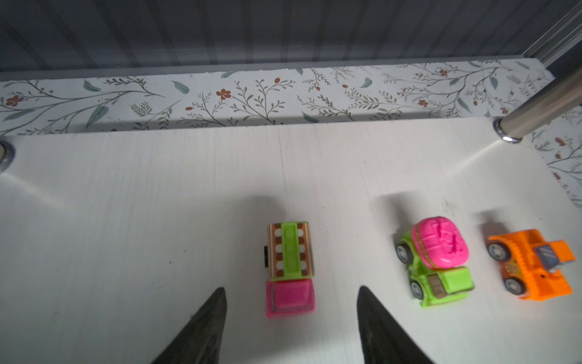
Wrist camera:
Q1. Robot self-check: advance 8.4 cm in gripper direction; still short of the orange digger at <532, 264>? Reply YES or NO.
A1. NO

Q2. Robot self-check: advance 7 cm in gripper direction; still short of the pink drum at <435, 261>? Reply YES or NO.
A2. NO

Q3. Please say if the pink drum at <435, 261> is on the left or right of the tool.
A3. Right

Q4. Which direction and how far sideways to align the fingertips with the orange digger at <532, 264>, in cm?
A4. Right: 16.7 cm

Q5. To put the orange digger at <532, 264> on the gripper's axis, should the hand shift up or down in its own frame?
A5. Down

